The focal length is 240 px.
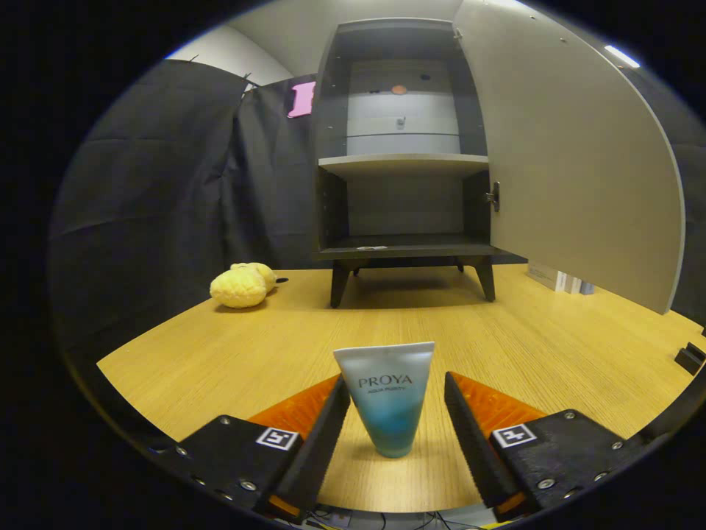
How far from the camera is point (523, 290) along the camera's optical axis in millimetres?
483

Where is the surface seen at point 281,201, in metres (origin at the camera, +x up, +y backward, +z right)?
(0.286, -0.904, -0.293)

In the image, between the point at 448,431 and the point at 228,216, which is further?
the point at 228,216

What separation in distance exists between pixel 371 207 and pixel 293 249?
1.319 ft

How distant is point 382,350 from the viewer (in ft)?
0.367

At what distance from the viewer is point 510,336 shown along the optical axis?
0.284 meters

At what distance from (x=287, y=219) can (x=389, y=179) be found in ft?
1.510

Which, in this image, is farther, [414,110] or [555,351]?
[414,110]

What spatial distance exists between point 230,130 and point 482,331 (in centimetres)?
131.9

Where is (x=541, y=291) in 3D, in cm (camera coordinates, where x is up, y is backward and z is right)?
(-7.3, -45.2, 45.3)

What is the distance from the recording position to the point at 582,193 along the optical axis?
0.143 meters

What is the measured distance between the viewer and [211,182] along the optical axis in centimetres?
83.7

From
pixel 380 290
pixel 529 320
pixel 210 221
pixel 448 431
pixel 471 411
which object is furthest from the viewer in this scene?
pixel 210 221

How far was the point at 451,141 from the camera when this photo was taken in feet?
1.925

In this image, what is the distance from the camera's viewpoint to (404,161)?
40.3cm

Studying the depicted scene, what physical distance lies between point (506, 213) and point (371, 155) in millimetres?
260

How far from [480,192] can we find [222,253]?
94.6 centimetres

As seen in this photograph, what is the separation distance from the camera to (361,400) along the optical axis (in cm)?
11.3

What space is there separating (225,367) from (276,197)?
79.8 cm

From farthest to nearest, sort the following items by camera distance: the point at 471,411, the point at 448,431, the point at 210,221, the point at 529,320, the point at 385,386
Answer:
1. the point at 210,221
2. the point at 529,320
3. the point at 448,431
4. the point at 385,386
5. the point at 471,411

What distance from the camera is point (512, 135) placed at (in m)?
0.257

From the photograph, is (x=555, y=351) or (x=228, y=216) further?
(x=228, y=216)

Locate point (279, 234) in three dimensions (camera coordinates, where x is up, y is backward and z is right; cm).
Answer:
(13.6, -91.1, -29.0)
